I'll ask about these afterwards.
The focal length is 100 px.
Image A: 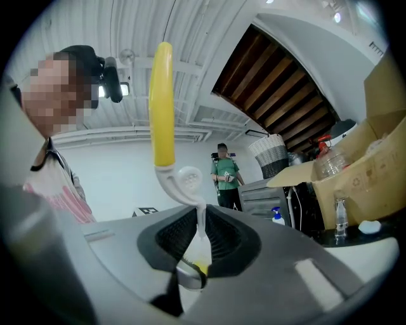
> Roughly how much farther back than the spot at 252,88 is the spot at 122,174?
Approximately 1.1 feet.
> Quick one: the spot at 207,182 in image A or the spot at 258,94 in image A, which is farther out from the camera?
The spot at 207,182 in image A is farther.
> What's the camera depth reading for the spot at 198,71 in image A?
3.7 feet.
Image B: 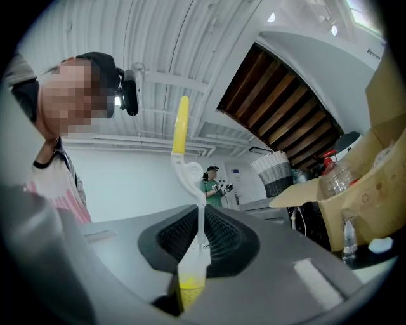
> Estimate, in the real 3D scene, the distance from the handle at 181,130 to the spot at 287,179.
Just about 3.6 feet.
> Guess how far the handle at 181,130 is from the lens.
About 0.3 feet.
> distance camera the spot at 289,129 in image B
That's 4.3 feet.
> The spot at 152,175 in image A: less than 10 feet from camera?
yep
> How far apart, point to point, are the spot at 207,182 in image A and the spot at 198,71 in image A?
That's roughly 7.2 feet.
